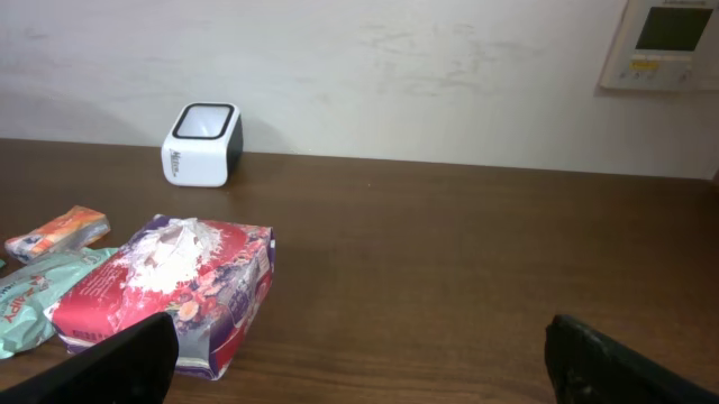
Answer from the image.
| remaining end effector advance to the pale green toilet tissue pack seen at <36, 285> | 0.16m |
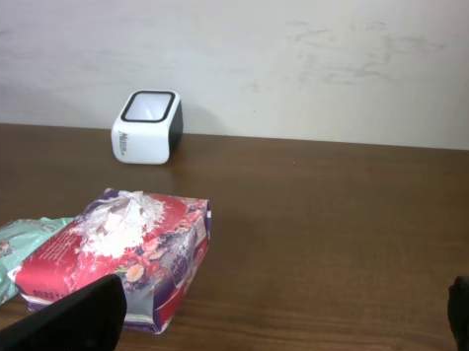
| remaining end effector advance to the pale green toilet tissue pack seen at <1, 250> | 0.16m |
